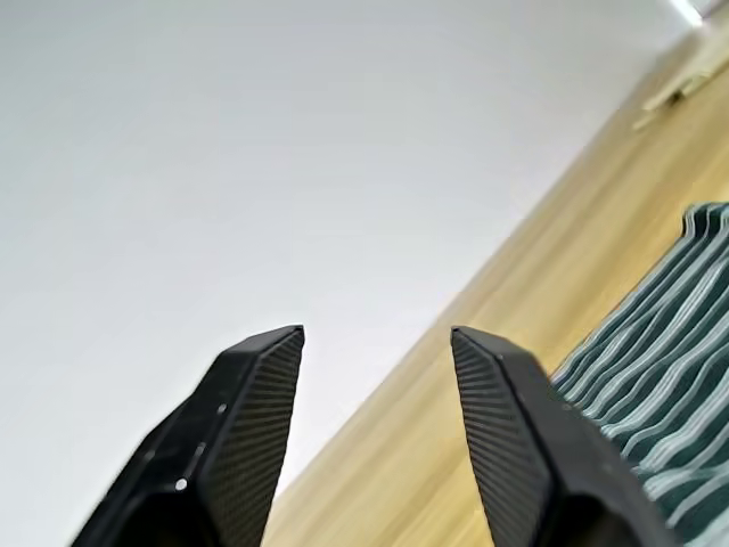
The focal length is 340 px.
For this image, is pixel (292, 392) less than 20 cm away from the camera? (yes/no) Yes.
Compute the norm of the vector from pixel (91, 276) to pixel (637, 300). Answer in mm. About 703 mm, straight-line.
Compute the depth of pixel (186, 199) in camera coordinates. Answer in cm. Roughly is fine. Looks like 56 cm.
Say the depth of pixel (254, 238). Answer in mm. Somewhere near 575 mm.
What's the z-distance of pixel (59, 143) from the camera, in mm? About 539 mm from the camera.
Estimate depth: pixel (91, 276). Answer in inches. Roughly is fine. Looks like 21 in.
